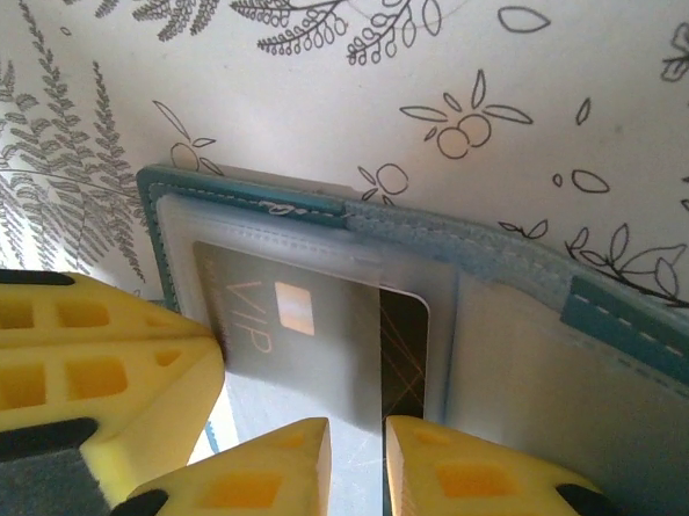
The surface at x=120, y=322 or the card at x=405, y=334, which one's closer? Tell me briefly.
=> The card at x=405, y=334, it seems.
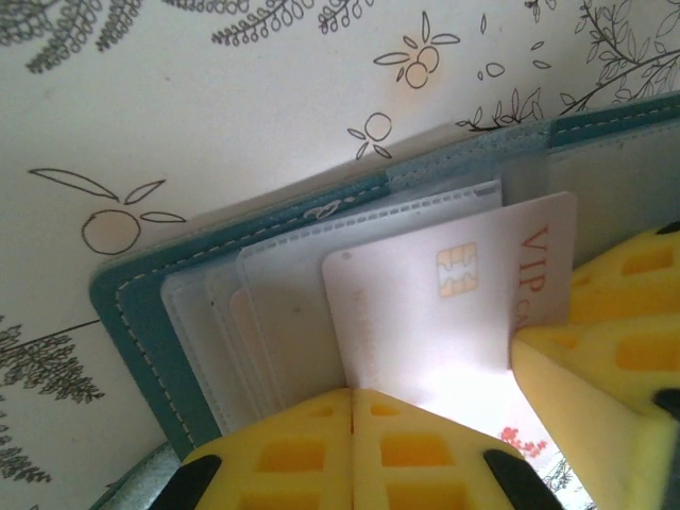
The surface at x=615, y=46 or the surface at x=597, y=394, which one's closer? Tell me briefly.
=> The surface at x=597, y=394, it seems.
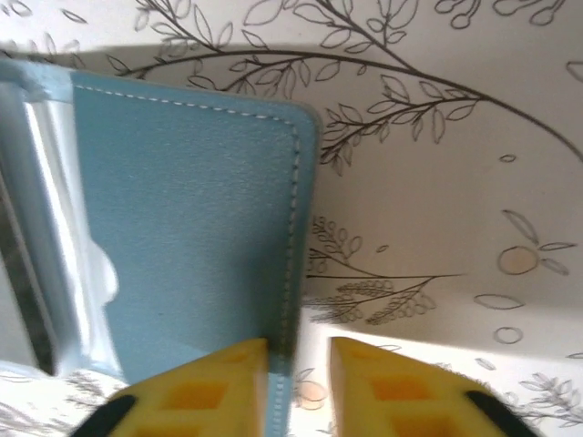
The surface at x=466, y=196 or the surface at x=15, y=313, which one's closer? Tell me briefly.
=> The surface at x=466, y=196, it seems.
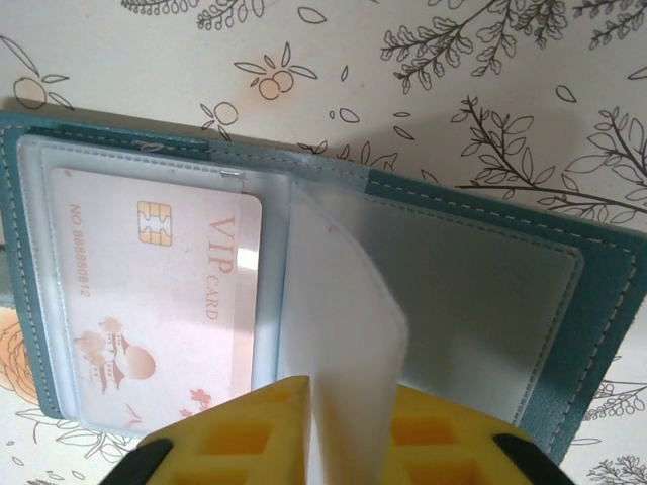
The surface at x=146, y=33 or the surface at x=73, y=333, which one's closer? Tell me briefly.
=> The surface at x=146, y=33, it seems.
